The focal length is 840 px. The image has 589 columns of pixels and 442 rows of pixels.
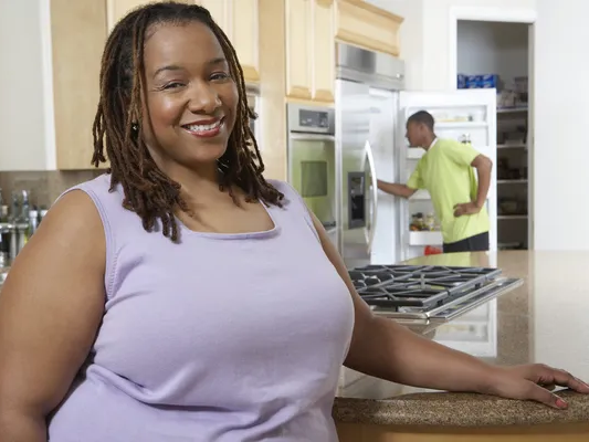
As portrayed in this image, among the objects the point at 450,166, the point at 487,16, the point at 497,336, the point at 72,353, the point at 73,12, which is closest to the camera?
the point at 72,353

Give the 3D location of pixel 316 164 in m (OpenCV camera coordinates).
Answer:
(0.11, -0.29, 4.23)

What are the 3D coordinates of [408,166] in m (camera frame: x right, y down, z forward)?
(0.71, -0.34, 5.23)

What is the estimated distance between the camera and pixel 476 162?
15.4ft

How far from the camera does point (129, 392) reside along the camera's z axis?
100 centimetres

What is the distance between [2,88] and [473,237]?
2.65 meters

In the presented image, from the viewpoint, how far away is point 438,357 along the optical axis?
4.17 ft

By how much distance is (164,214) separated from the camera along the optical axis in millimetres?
1038

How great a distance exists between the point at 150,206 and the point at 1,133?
273 cm

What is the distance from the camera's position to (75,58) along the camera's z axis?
3388 millimetres

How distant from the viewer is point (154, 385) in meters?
0.99

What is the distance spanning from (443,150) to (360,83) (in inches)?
24.3

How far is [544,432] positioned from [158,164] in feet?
2.26

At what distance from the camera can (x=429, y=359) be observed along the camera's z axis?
1.27 metres

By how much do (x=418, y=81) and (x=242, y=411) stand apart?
16.0 feet

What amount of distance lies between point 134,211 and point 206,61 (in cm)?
21

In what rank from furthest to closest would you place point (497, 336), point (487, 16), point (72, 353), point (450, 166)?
point (487, 16)
point (450, 166)
point (497, 336)
point (72, 353)

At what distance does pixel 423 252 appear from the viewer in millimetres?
5321

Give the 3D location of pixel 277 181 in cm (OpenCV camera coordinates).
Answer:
(-3, -6, 127)

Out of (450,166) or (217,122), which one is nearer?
(217,122)

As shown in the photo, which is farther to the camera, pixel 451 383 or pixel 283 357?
pixel 451 383

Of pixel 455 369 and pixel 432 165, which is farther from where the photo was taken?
pixel 432 165

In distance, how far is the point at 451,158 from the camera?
4.78 m
